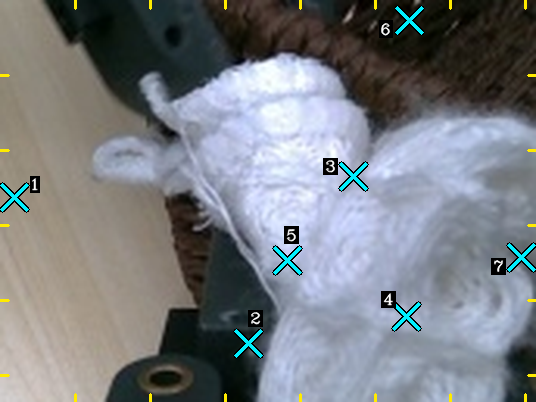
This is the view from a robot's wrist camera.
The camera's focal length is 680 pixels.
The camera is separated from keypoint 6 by 9.0 inches.
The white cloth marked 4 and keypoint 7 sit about 0.6 inches from each other.
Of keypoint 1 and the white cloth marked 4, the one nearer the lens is the white cloth marked 4.
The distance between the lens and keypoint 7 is 2.9 inches.
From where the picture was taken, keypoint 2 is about 3.2 inches away.
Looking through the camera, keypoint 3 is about 3.0 inches away.
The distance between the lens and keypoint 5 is 3.0 inches.
